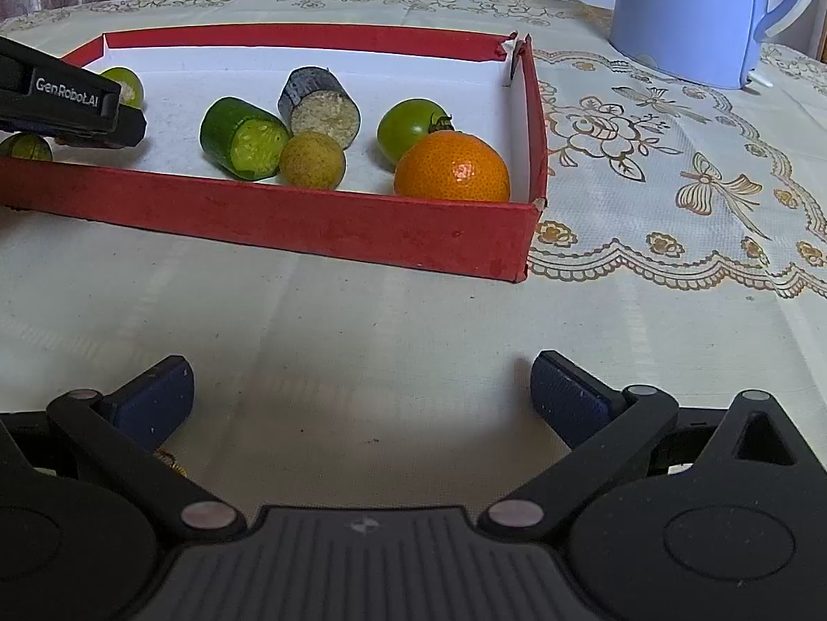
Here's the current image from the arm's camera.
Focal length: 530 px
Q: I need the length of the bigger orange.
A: 4.0 cm
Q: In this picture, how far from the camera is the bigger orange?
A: 18.2 cm
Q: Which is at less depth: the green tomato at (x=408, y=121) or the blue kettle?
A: the green tomato
